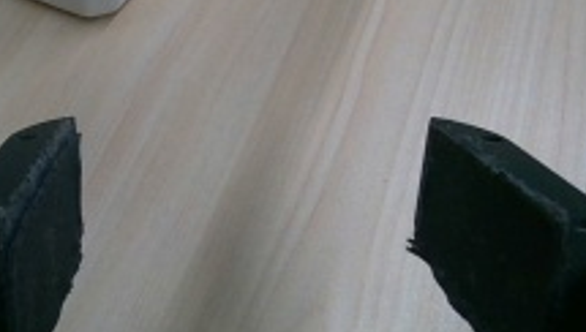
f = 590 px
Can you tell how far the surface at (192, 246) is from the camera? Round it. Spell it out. seventeen centimetres
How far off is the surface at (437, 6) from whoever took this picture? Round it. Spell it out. twenty-three centimetres
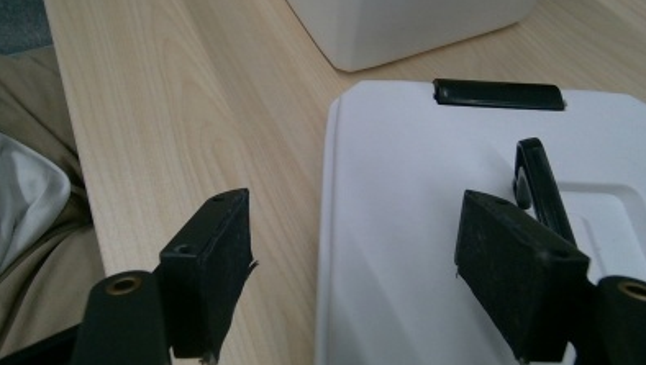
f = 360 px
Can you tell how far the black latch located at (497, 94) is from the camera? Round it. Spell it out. nineteen centimetres
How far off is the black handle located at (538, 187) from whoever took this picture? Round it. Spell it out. twelve centimetres
